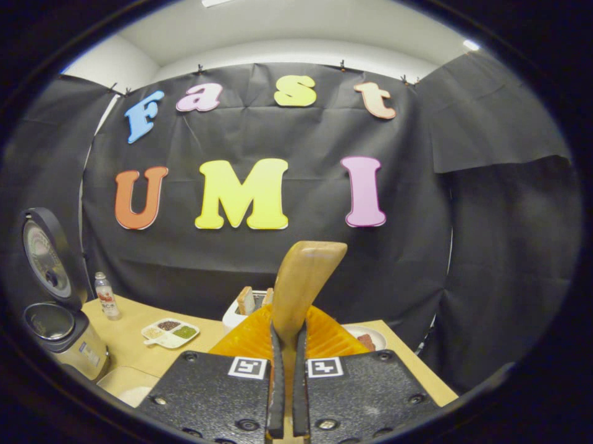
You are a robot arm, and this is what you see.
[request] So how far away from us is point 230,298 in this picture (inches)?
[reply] 27.1
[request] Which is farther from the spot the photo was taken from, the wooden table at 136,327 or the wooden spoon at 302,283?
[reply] wooden table
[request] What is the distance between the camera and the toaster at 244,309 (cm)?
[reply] 40.1
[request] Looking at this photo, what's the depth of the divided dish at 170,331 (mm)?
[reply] 421
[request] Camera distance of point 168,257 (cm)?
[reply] 66.2
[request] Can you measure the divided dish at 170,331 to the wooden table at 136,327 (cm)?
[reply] 13.8
